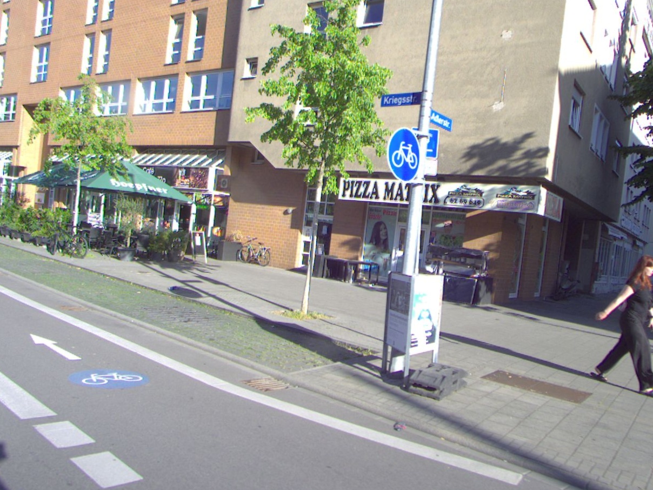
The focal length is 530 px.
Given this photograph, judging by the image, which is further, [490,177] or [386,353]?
[490,177]

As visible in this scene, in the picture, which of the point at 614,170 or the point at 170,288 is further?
the point at 614,170

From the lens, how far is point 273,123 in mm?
10220

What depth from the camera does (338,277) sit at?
20.2 meters

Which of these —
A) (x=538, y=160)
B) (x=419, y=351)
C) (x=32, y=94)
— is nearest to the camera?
(x=419, y=351)

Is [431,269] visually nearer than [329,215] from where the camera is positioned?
Yes

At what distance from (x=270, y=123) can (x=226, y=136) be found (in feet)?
45.1

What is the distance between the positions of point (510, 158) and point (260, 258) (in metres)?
11.3

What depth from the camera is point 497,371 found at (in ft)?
24.0

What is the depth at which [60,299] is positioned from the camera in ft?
36.9

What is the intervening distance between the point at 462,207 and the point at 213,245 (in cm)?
1209

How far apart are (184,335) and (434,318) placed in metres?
4.06

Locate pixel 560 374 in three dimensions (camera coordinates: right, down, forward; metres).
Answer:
(3.34, 1.78, 7.38)

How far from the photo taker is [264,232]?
22.7 metres

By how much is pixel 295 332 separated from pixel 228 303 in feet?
9.55

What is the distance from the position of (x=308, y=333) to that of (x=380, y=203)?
31.2 feet

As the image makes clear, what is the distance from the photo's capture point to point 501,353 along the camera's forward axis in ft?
28.0

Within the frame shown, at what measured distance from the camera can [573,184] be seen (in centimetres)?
1694

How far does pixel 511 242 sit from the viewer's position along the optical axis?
56.1ft

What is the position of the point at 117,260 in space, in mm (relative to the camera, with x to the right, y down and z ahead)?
(-7218, 528, 19014)

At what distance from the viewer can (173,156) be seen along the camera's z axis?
26330 mm

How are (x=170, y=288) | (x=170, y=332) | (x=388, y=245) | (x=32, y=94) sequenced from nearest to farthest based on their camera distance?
(x=170, y=332) < (x=170, y=288) < (x=388, y=245) < (x=32, y=94)

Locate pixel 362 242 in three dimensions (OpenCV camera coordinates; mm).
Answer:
(1350, -111, 19785)
